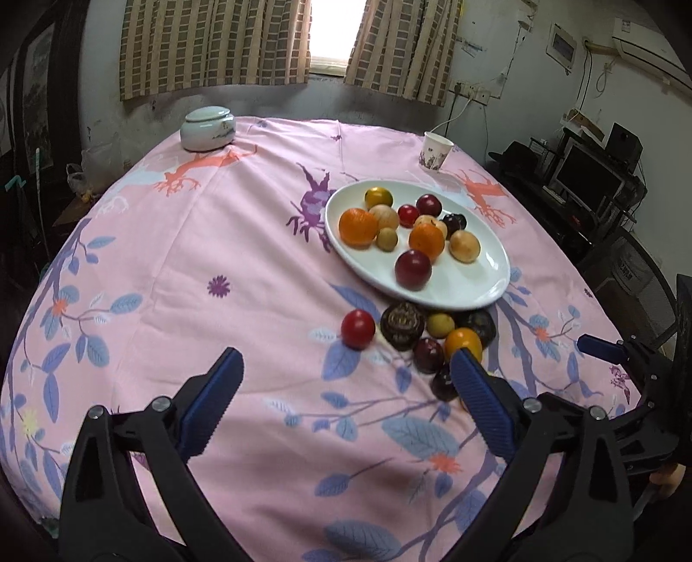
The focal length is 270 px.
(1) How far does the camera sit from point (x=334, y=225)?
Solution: Point (x=334, y=225) sits about 31.5 centimeters away.
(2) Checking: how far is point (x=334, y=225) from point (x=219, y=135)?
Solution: About 39.2 centimeters.
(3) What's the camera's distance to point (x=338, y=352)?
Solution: Its depth is about 22.5 centimeters.
